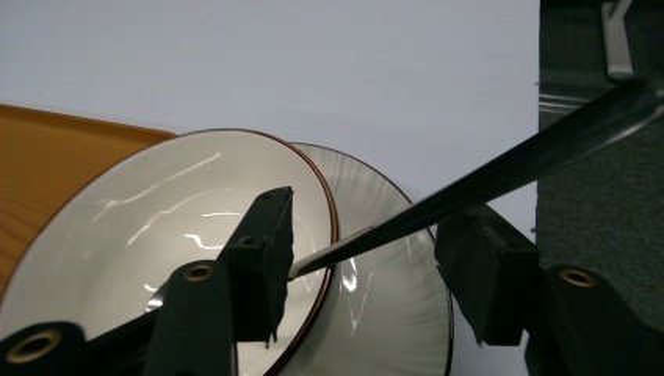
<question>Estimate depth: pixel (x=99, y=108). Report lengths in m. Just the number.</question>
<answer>0.302</answer>
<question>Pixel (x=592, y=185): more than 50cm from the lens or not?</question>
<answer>Yes</answer>
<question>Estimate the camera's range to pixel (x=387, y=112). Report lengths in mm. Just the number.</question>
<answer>246</answer>
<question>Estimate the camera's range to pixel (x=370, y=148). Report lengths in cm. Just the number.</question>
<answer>22.8</answer>
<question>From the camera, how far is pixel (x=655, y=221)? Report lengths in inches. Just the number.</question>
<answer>34.5</answer>
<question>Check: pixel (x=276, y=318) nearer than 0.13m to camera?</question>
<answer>Yes</answer>
